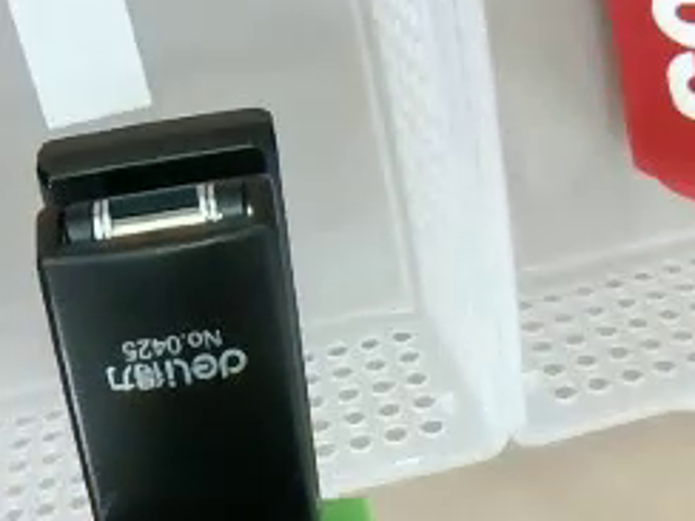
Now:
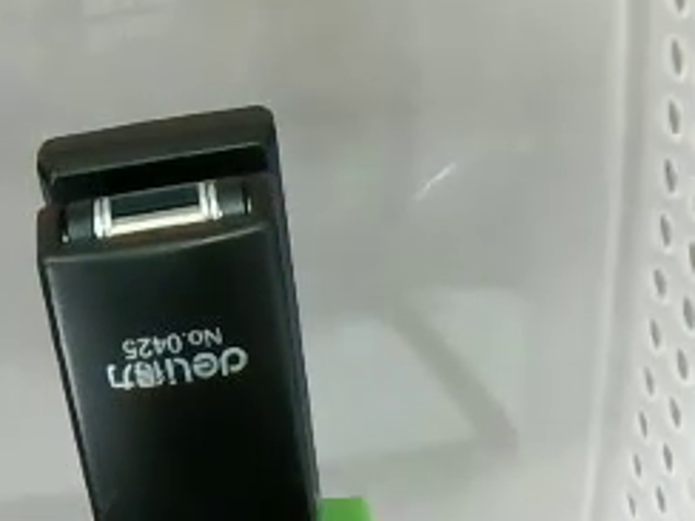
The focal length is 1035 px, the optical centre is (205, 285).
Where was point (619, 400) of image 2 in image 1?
[370, 1]
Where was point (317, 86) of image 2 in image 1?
out of view
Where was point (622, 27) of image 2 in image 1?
out of view
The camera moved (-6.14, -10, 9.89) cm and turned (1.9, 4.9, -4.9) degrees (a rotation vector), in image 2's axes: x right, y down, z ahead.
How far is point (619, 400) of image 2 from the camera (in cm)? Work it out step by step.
In image 1: (370, 1)
Lens distortion: too large to triangulate
Depth by eye ≈ 21.9 cm
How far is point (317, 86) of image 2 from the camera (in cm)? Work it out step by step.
In image 1: out of view, so can't triangulate
Depth by eye ≈ 18.1 cm
